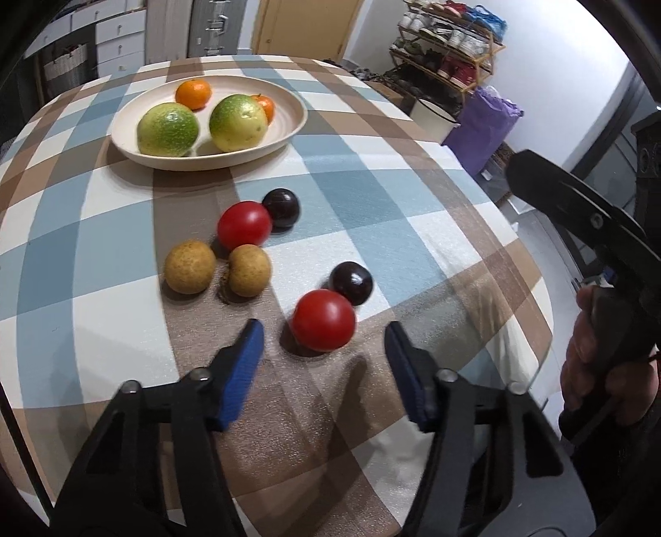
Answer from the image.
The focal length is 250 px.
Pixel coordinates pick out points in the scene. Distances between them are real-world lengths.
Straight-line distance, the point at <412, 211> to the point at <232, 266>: 17 cm.
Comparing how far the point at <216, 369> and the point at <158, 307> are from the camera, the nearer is the point at <216, 369>.
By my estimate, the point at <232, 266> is 12 cm from the camera.
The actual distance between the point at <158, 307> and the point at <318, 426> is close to 11 cm.
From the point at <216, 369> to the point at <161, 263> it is 9 cm.
